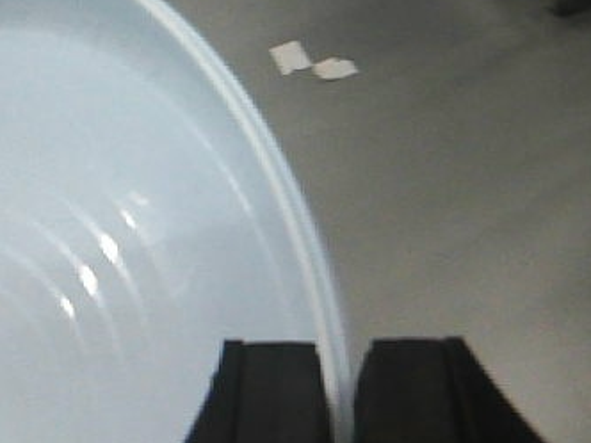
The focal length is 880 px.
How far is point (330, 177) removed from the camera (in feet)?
4.555

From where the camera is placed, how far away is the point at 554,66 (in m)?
1.080

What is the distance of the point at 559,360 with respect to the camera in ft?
3.976

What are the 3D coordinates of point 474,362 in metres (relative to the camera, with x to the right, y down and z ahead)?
(0.021, 0.017, 0.106)

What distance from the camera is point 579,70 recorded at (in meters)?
1.070

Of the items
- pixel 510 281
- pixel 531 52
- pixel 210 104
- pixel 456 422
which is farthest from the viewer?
pixel 510 281

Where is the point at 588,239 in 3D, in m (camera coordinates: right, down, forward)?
(0.404, 0.024, 1.209)

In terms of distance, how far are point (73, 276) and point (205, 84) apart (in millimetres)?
51

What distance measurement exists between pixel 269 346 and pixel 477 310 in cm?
114.8

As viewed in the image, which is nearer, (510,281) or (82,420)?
(82,420)

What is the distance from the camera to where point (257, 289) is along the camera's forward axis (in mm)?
151

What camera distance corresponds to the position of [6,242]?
0.582ft

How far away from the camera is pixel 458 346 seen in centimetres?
10.8

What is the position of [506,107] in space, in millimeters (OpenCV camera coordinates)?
(257, -139, 1061)

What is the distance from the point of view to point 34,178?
0.175 m

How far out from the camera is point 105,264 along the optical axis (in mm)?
169

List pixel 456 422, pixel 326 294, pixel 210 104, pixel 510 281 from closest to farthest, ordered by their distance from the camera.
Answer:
pixel 456 422
pixel 326 294
pixel 210 104
pixel 510 281

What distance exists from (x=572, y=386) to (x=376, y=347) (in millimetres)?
1179

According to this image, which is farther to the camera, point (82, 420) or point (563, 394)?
point (563, 394)

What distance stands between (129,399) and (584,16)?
1.074 metres

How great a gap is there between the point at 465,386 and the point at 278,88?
4.790ft

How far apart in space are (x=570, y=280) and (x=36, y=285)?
1.143m

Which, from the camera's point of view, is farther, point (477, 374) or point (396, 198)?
point (396, 198)
